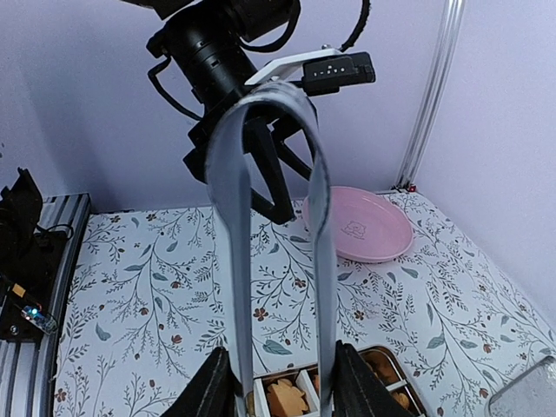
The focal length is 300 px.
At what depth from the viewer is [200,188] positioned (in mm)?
573

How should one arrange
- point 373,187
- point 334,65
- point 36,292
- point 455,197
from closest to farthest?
1. point 334,65
2. point 36,292
3. point 455,197
4. point 373,187

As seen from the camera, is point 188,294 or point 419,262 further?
point 419,262

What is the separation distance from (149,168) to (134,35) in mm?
240

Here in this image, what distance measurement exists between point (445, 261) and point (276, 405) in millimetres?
382

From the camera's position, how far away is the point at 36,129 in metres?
0.391

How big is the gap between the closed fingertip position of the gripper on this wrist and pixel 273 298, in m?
0.279

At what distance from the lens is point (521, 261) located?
1.378ft

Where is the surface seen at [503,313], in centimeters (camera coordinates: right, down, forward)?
(36.4, 17.3, 36.3)

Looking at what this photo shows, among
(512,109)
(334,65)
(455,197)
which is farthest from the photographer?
(455,197)

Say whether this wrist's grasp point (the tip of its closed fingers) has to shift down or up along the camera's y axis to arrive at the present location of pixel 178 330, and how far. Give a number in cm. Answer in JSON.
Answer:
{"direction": "down", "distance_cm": 8.9}

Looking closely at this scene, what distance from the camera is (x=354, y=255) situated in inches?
16.75

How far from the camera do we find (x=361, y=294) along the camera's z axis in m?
0.386

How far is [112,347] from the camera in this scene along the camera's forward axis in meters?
0.266

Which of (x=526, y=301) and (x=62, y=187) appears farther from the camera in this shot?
(x=62, y=187)

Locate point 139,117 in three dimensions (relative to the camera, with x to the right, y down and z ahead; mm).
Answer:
(-239, -151, 453)

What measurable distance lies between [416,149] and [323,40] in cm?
36.1

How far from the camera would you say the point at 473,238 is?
533 mm

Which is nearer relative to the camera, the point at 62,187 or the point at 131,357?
the point at 131,357

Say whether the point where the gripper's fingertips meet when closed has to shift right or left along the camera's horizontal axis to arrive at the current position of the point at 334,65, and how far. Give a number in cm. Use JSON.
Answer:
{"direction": "right", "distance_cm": 3.8}

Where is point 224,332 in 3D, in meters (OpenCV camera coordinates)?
(-0.062, 0.144, 0.314)

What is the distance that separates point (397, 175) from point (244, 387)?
0.714 metres

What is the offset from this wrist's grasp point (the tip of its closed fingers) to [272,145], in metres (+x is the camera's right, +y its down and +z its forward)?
(-0.006, -0.093, 0.103)

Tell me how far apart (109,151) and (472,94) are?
0.725 m

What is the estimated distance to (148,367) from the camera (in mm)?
258

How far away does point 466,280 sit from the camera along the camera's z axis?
424mm

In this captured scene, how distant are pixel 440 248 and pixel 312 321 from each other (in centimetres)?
30.3
